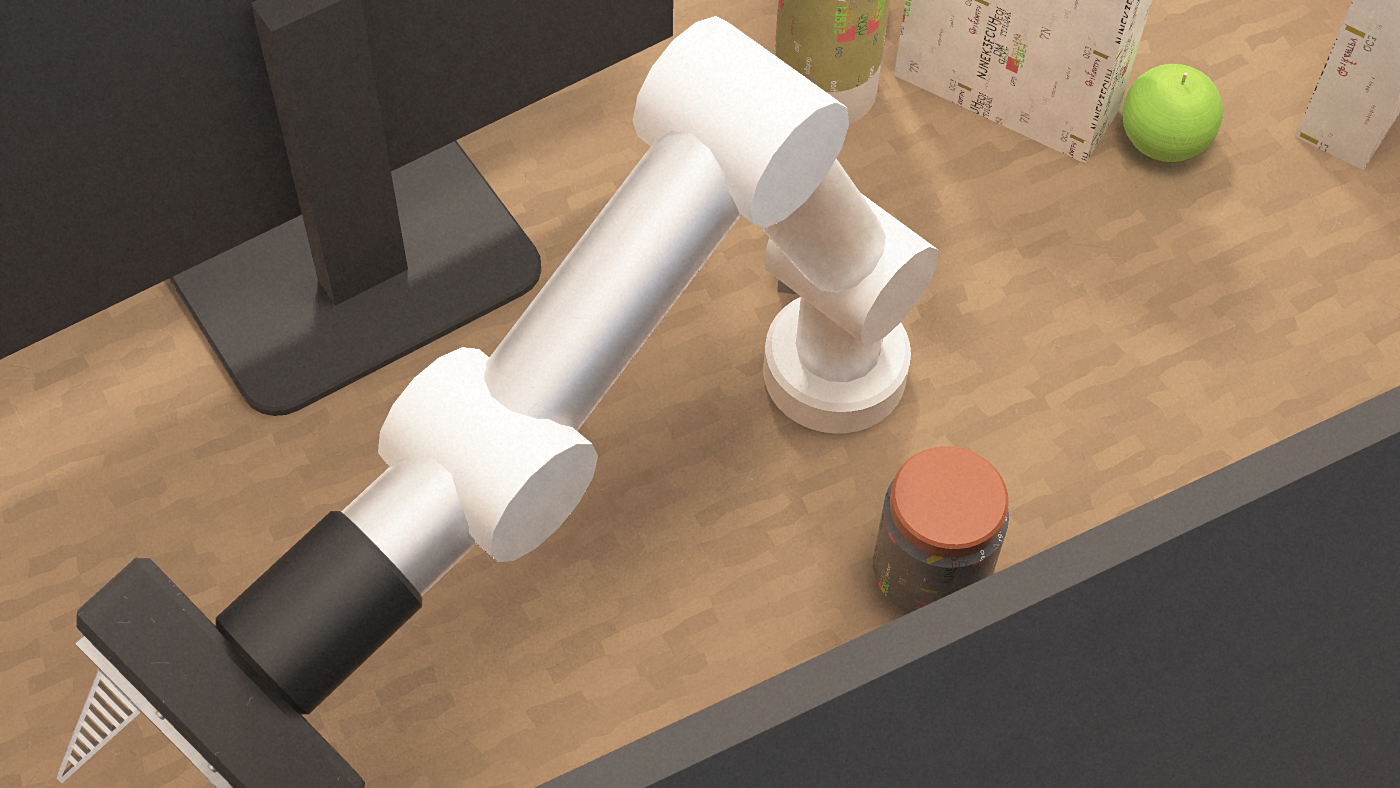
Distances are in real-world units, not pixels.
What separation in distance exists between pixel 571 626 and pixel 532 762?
0.297 feet

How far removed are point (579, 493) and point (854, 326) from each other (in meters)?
0.275

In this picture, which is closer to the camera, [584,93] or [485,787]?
[485,787]

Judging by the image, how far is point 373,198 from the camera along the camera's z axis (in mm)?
1299

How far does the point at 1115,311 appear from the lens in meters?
1.386

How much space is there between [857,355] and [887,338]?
0.161ft

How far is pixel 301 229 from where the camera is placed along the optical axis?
4.578ft

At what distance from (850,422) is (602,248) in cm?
38.1

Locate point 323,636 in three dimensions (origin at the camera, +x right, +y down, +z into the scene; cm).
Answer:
(-17.2, 11.1, 93.7)

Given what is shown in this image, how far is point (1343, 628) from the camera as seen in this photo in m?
1.179

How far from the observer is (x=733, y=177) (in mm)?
973

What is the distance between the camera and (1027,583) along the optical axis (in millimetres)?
888

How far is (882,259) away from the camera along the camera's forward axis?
120.0cm

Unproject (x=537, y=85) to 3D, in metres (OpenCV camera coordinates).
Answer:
(-0.107, -0.204, 1.354)

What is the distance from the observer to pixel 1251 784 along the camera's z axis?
1410 millimetres

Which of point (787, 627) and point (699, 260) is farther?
point (787, 627)

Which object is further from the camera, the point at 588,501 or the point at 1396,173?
the point at 1396,173
